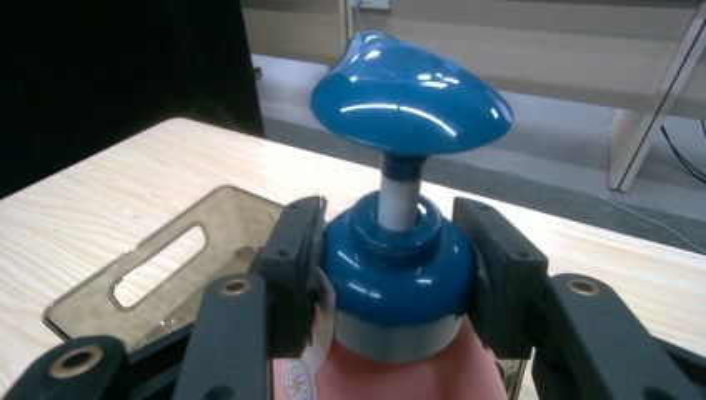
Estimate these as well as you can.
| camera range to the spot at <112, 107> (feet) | 3.7 |
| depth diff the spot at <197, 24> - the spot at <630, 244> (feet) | 3.0 |
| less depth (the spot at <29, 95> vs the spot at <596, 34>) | spot at <29, 95> |
